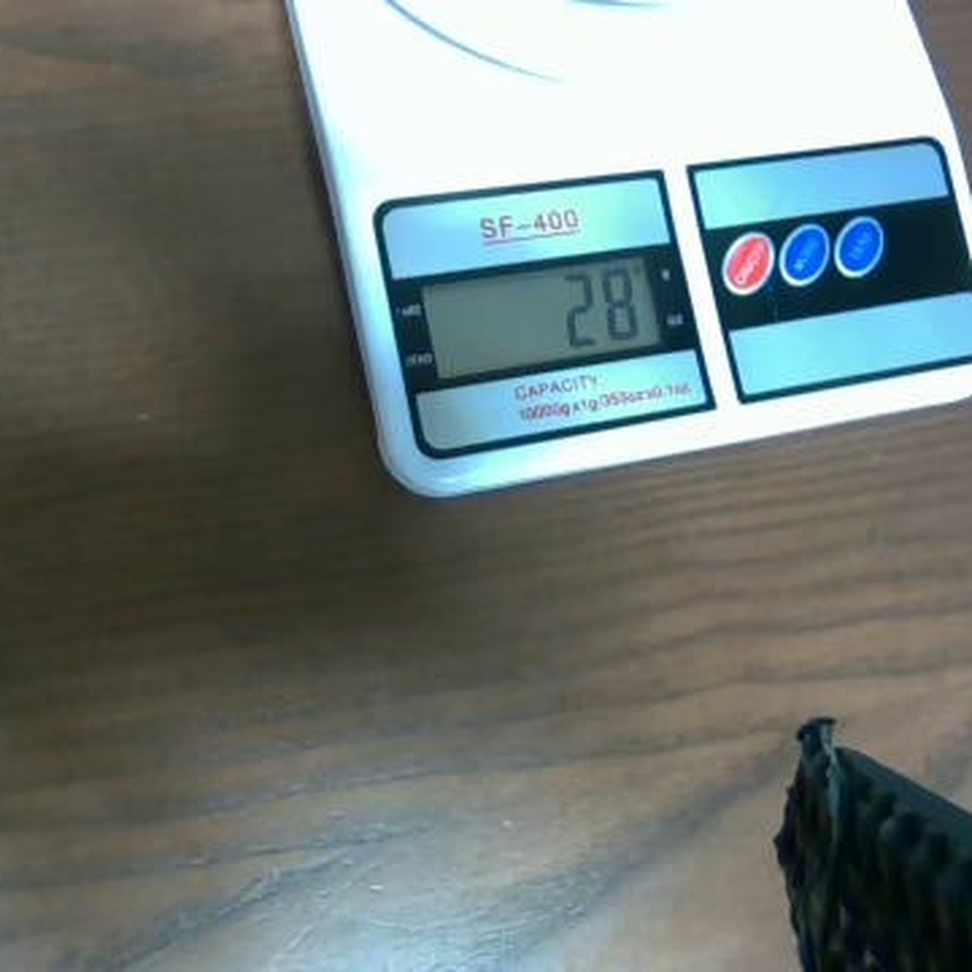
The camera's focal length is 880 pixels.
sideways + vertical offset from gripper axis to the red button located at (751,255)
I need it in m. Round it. right 0.09m, then up 0.03m
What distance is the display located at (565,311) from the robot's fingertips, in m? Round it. about 0.13m
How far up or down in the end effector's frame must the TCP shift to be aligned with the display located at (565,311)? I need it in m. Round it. up 0.02m
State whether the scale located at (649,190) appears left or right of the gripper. right
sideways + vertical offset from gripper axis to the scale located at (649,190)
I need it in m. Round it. right 0.06m, then up 0.05m
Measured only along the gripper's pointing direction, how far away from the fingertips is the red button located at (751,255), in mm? about 130mm
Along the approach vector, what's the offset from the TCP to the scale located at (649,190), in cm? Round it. about 13cm
